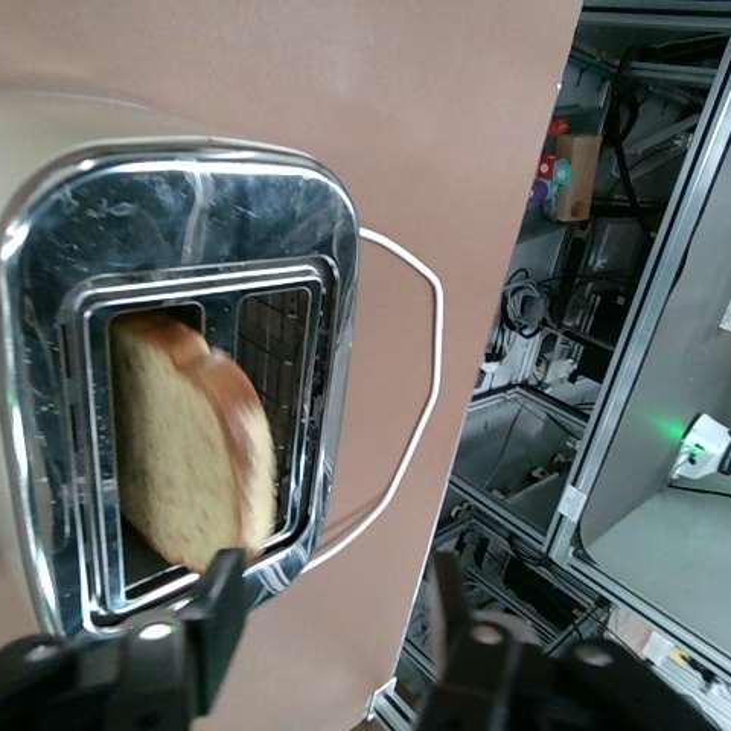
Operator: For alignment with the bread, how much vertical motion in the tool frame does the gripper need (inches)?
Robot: The bread is 1.0 inches up.
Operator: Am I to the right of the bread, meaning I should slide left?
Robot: Yes
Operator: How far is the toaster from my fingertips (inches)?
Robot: 5.6 inches.
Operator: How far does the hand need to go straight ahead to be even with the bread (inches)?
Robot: 1.9 inches from the fingertips.
